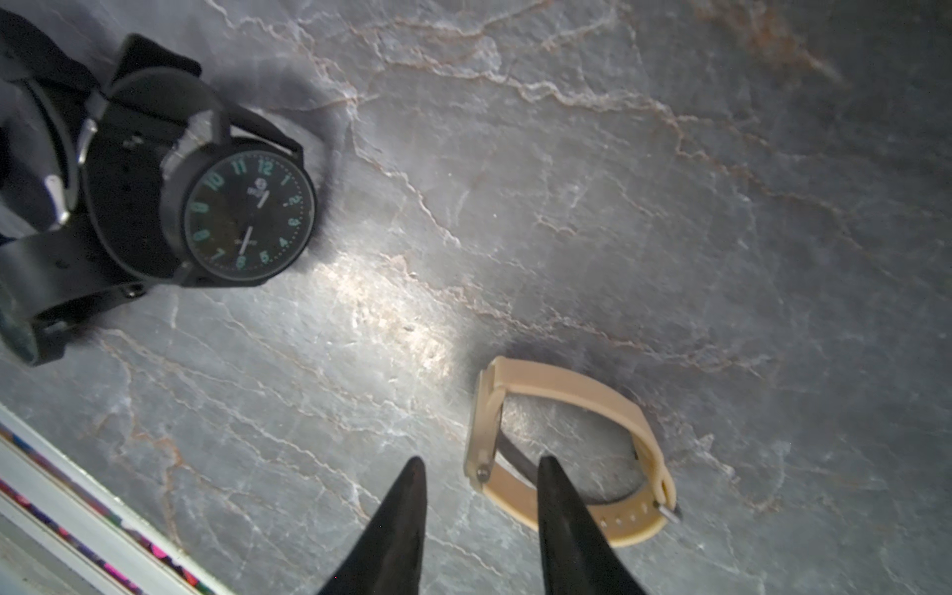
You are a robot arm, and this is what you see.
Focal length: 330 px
- Lining up with the beige watch at pixel 629,519 — what's the left/right and up/down move for the gripper (cm)? Number only. Count left and down as positive.
= -5.5, 3.8
- How far is it, along the gripper's heading, from the fingertips to the beige watch at pixel 629,519 (cm)? Number only.
= 1.3
